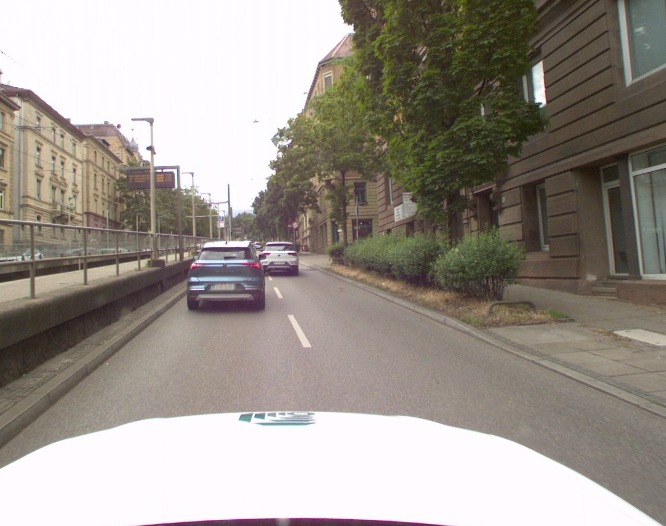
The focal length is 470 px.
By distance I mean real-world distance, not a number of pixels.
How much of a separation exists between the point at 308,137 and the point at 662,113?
13.5m

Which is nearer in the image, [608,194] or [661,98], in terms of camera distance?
[661,98]

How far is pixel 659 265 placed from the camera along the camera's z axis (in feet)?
33.0

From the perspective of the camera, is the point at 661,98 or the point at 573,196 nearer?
the point at 661,98

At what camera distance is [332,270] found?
21777 millimetres

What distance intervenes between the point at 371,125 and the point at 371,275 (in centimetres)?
619

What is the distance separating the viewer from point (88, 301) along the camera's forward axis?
21.0 feet

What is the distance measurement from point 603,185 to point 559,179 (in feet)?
2.84

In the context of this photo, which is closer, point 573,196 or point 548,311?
point 548,311

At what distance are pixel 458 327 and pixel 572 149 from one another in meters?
5.69

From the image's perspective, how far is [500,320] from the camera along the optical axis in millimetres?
8268

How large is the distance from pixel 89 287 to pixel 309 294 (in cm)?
754

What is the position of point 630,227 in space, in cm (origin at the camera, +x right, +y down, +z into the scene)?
(569, -72, 999)

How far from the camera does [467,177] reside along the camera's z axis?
9.48 metres

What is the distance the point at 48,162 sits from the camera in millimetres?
45302

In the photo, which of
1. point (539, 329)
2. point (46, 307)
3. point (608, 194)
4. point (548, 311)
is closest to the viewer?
point (46, 307)

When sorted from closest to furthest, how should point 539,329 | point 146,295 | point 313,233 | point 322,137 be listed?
point 539,329 < point 146,295 < point 322,137 < point 313,233

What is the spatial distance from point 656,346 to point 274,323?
18.4 feet

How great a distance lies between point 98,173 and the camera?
6157 cm

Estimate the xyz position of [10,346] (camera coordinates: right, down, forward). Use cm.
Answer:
(-328, 84, 436)

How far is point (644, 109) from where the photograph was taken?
9.40m

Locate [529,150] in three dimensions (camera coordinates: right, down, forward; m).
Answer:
(5.03, -2.96, 12.95)

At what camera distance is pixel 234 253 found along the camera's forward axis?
9.66 meters
